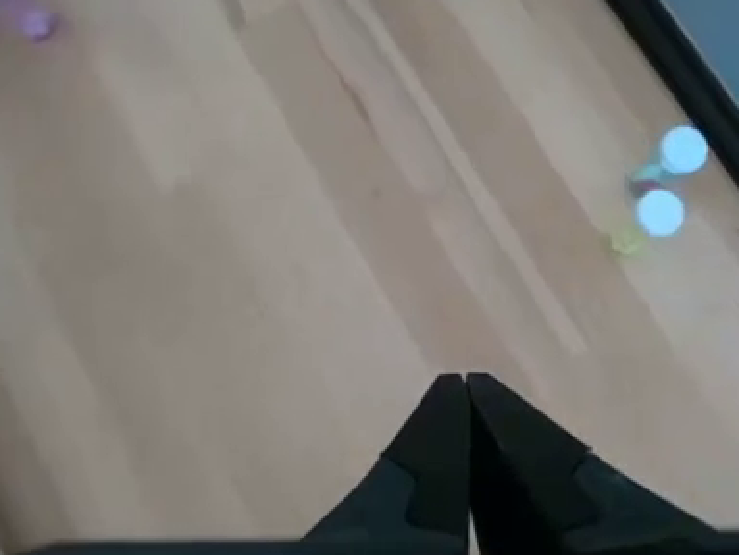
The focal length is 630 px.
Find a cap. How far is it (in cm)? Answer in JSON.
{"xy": [657, 209], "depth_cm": 35.1}
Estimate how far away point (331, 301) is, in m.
0.402
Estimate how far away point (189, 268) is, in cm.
40.5
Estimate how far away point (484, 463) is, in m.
0.085
